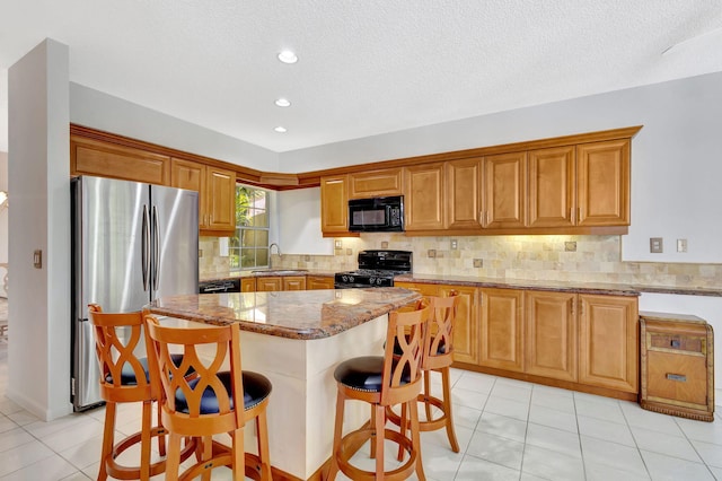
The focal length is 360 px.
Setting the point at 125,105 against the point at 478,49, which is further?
the point at 125,105

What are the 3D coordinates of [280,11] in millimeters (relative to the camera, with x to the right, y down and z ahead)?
(-500, -1417, 2232)

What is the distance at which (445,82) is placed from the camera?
10.4ft

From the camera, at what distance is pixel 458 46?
2588mm

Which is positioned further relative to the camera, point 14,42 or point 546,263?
point 546,263

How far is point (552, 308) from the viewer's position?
10.3 ft

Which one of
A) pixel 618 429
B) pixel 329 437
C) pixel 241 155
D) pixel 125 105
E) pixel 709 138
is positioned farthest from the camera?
pixel 241 155

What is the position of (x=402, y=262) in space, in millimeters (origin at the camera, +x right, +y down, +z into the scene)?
(513, 274, 4484)

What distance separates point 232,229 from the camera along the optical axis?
448 cm

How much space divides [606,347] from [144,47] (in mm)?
4284

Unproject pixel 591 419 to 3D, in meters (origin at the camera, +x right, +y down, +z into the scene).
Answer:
(1.68, 1.30, 2.63)

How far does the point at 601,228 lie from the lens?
3.22 meters

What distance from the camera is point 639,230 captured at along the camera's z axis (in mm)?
3256

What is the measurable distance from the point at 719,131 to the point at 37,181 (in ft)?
17.9

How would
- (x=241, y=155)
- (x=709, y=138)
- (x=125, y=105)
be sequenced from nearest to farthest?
1. (x=709, y=138)
2. (x=125, y=105)
3. (x=241, y=155)

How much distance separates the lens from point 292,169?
215 inches

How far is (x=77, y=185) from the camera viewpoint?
2711 millimetres

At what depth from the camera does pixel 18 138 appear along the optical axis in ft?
9.52

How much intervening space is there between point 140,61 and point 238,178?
6.71 ft

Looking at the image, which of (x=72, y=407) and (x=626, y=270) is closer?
(x=72, y=407)

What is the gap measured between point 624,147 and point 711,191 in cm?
78

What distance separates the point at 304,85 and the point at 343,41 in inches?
31.5

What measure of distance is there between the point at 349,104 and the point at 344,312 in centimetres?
255
